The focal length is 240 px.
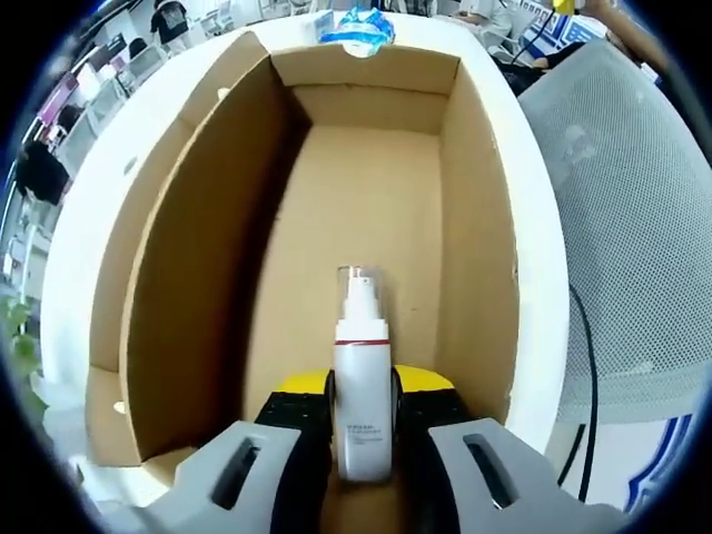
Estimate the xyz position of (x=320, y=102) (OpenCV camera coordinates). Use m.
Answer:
(-0.039, -0.146, 0.173)

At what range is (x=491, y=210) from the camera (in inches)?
3.58

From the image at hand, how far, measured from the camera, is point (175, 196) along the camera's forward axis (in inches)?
3.44

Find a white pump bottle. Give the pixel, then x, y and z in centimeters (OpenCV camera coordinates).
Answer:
(362, 378), at (-0.1, 5.4, 10.1)

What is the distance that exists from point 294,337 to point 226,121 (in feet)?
0.491

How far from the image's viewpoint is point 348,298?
0.123 m

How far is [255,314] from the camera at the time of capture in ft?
0.493

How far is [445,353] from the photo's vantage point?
127mm

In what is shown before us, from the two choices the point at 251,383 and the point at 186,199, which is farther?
the point at 251,383

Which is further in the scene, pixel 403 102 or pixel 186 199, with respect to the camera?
pixel 403 102

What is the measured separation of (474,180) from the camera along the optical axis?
11.0cm

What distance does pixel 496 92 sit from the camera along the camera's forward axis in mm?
239

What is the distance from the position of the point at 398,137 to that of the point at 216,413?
0.277 metres

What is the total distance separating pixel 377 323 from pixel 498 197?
0.082 meters

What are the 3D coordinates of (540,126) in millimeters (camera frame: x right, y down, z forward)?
(251, -197, 220)

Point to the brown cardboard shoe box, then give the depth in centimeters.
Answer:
[178, 288], 9.7 centimeters

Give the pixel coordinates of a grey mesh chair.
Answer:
(634, 221)

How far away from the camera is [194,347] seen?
0.353 ft

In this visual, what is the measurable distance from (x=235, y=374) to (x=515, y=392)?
8.36 inches

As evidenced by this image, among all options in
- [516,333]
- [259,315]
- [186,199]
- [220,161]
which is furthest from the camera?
[259,315]
